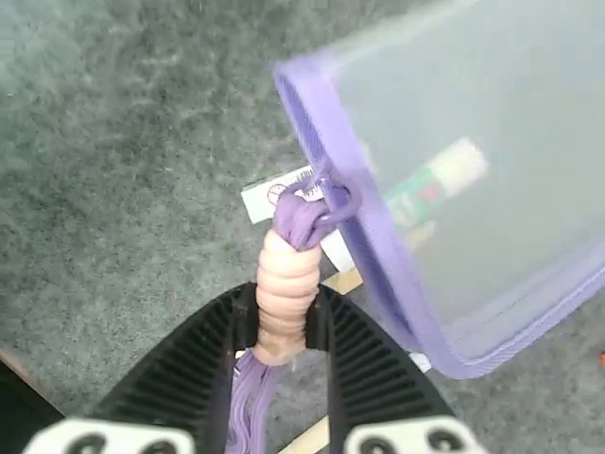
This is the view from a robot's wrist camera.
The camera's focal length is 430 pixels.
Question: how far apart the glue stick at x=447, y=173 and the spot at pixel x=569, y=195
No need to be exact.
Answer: approx. 6 cm

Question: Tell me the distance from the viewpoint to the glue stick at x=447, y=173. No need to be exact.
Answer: approx. 20 cm

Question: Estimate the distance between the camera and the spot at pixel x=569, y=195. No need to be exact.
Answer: approx. 21 cm

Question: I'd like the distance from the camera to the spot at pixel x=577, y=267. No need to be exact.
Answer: approx. 22 cm

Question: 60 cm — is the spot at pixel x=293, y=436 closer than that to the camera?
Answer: yes

